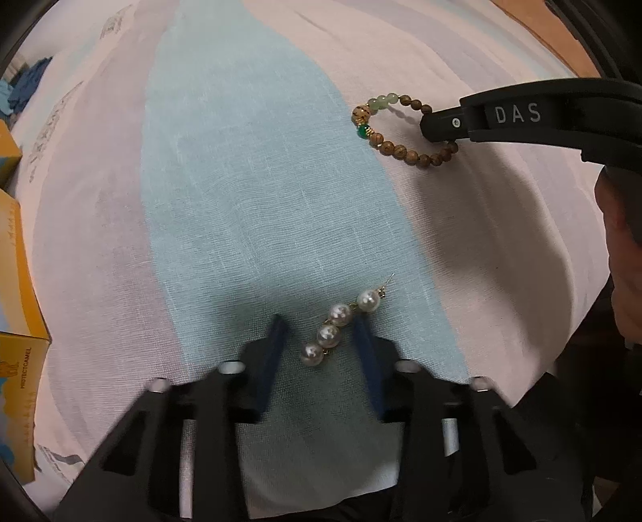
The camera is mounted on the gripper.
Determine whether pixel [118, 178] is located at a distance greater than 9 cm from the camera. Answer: Yep
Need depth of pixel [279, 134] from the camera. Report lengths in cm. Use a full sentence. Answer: The z-distance from the camera to pixel [279, 134] is 13.4 cm.
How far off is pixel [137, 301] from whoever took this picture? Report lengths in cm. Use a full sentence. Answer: Seen from the camera, pixel [137, 301] lies at a depth of 10.9 cm.
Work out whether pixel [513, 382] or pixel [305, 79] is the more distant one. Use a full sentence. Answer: Of the pair pixel [513, 382] and pixel [305, 79], the one farther out is pixel [305, 79].
